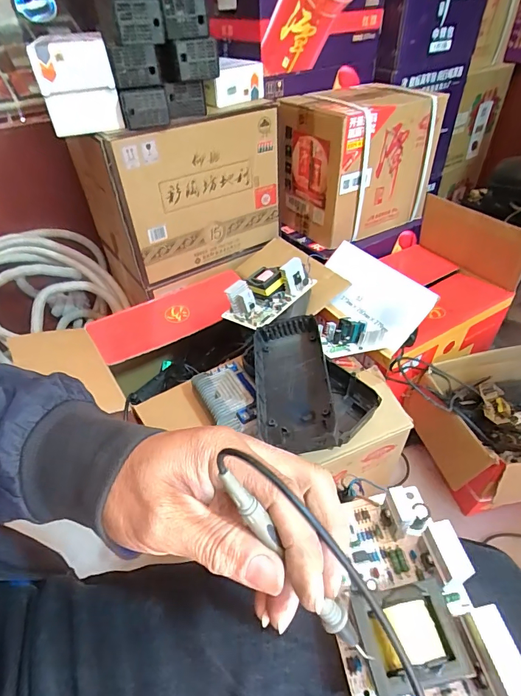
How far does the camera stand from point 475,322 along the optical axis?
84.1 centimetres

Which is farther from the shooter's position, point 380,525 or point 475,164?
point 475,164

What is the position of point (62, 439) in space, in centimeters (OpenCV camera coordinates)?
(-12.2, 5.6, 24.2)

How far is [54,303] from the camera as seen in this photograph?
1.176 m

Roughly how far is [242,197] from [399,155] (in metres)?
0.369

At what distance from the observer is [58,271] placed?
1054 mm

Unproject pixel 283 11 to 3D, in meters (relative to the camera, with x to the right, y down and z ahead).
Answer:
(0.046, -0.681, 0.795)

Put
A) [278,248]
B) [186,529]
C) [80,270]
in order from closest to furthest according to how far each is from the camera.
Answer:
[186,529], [278,248], [80,270]

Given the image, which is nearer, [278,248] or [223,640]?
[223,640]

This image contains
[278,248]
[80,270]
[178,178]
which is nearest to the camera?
[178,178]

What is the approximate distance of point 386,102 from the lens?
2.762 feet

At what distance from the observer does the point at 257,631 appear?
0.260 m

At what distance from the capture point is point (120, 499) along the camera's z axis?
204 mm

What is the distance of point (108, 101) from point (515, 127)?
1469 mm

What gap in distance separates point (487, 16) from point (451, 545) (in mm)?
1508

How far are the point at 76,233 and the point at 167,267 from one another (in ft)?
1.415

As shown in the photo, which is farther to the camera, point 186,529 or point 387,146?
point 387,146

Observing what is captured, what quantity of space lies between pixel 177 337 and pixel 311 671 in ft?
2.208

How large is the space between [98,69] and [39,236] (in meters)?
0.560

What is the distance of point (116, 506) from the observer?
0.204 meters

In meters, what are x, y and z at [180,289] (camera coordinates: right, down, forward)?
(-0.190, -0.138, 0.930)

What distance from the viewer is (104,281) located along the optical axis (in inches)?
43.77

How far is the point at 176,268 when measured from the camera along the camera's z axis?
89.8cm
